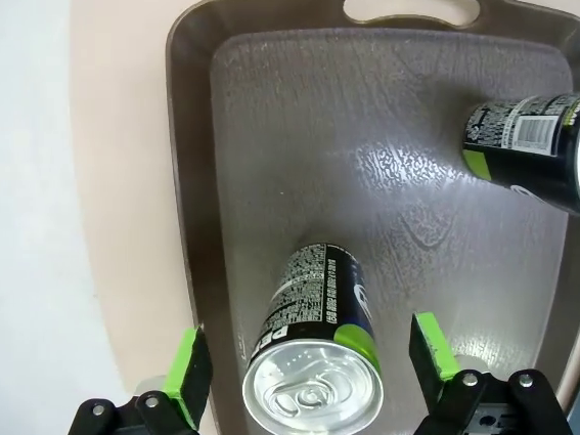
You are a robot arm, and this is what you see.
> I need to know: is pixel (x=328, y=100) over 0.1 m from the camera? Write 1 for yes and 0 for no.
1
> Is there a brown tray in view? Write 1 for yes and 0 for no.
1
